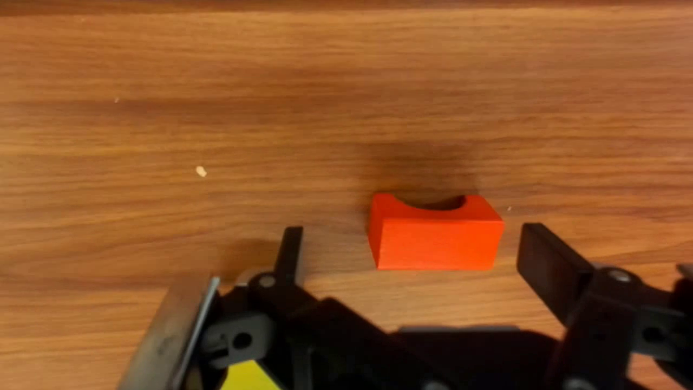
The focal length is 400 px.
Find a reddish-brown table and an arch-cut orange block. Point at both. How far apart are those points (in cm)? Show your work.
Reddish-brown table: pixel (163, 81), depth ~ 17.5 cm
Arch-cut orange block: pixel (440, 244), depth ~ 18.5 cm
Difference across the image ~ 14.4 cm
Depth difference = 18.5 - 17.5 = 1.0 cm
Total distance = sqrt(difference across the image**2 + depth difference**2) = sqrt(14.4**2 + 1.0**2) = 14.4 cm
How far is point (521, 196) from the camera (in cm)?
21.5
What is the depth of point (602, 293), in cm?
10.4
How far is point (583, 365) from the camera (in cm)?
7.5
